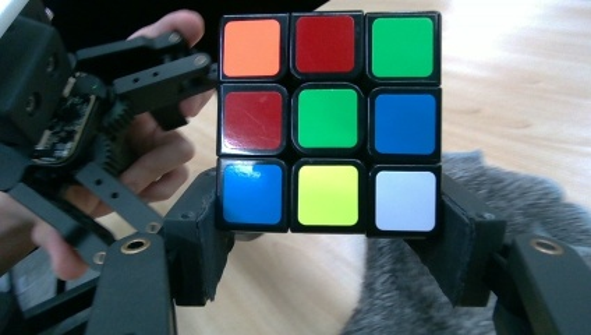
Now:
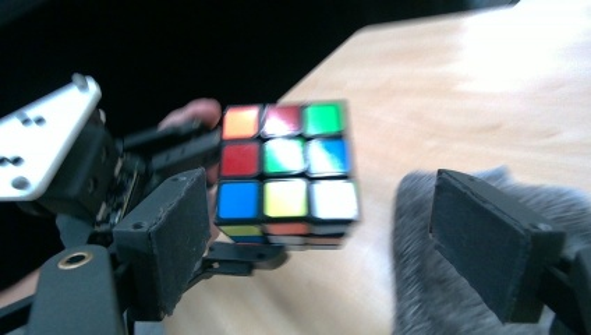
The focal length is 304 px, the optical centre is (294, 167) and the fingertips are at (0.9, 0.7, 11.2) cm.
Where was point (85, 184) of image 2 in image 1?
[23, 101]
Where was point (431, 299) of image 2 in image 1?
[405, 270]
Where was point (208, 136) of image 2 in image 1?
[188, 55]
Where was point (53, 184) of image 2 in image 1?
out of view
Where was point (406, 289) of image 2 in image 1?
[378, 259]
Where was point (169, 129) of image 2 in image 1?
[139, 39]
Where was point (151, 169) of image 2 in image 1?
[113, 93]
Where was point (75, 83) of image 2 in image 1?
out of view
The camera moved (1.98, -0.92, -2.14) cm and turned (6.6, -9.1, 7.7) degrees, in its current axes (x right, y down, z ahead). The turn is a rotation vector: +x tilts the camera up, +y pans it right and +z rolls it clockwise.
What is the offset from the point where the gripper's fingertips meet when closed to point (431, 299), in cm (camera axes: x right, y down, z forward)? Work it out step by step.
In image 1: (405, 270)
Lens distortion: small
Corrected for the turn = (405, 270) rotated by (-6.6, 9.1, -7.7) degrees = (488, 299)
Disparity in x = 488 - 431 = 57 px
Pixels from centre = 488 - 294 = 194 px
Depth = (focal length * move right - pixels from centre * move ahead) / disparity = (304 * 1.98 - 194 * (-2.14)) / 57 = (601.92 - (-415.16)) / 57 = 1017.08 / 57 = 17.8 cm
Right of the camera = (x - centre x) * depth / focal length = (431 - 294) * 17.8 / 304 = 8.0 cm
Down from the camera = (y - centre y) * depth / focal length = (299 - 167) * 17.8 / 304 = 7.7 cm
Offset = (right, down, depth) - fingertips = (8.0, 7.7, 17.8) - (0.9, 0.7, 11.2) = (7.1, 7.0, 6.6) cm
Between the fingers? no
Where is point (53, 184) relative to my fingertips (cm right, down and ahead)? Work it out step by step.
In image 1: out of view, so can't triangulate
Estimated depth: about 14.2 cm
Right of the camera = (x - centre x) * depth / focal length = (53 - 294) * 14.2 / 304 = -11.3 cm
Down from the camera = (y - centre y) * depth / focal length = (184 - 167) * 14.2 / 304 = 0.8 cm
Offset = (right, down, depth) - fingertips = (-11.3, 0.8, 14.2) - (0.9, 0.7, 11.2) = (-12.2, 0.1, 3.0) cm
Between the fingers? no
